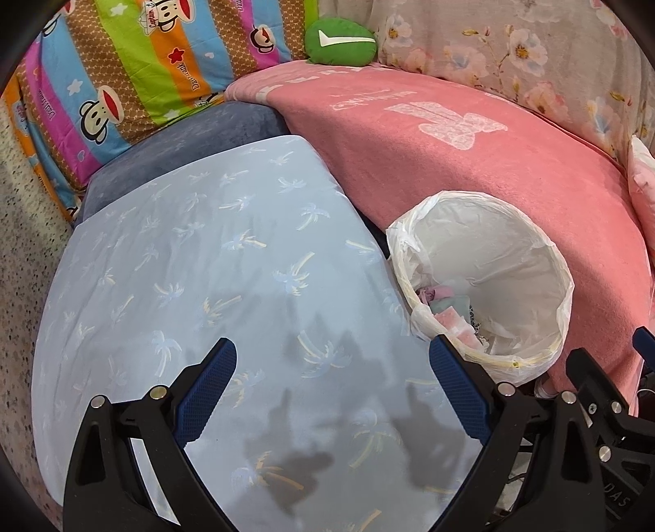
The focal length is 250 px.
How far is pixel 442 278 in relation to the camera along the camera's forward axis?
0.433 m

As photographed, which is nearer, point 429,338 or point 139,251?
point 429,338

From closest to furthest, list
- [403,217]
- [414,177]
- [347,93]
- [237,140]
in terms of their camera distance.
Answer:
1. [403,217]
2. [414,177]
3. [347,93]
4. [237,140]

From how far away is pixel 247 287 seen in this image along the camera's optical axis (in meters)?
0.257

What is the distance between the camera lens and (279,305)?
0.795 ft

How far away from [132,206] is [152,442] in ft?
1.764

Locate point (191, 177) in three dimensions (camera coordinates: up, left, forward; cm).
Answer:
(17.8, 28.0, 41.7)

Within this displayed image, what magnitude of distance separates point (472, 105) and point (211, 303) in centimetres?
76.3

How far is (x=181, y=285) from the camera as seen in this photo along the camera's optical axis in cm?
26.4

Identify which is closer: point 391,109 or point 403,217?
point 403,217

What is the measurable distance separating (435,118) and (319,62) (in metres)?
0.875

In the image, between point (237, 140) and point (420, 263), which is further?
point (237, 140)

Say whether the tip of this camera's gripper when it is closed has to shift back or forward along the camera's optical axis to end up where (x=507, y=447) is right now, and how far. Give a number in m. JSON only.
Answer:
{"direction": "back", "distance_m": 0.090}

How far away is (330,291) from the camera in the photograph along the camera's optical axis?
24.9cm

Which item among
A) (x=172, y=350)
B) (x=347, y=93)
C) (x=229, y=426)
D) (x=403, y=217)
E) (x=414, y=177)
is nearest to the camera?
(x=229, y=426)

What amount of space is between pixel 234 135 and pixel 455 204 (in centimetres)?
65.2

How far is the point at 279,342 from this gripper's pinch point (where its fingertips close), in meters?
0.107

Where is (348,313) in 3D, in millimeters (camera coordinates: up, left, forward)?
(-43, -15, 234)

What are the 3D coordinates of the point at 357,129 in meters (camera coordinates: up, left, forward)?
(0.278, -0.049, 0.449)

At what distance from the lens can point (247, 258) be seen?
0.283m

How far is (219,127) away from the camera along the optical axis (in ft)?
2.088

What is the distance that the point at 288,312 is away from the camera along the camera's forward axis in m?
0.238

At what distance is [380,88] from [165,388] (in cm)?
78.7

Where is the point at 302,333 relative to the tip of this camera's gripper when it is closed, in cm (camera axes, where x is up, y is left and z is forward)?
(-2.6, 2.8, 9.3)

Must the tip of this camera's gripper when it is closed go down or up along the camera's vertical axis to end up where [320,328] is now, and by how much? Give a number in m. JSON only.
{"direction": "down", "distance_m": 0.021}

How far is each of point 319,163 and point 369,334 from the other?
305 mm

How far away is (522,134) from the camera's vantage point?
1.359 ft
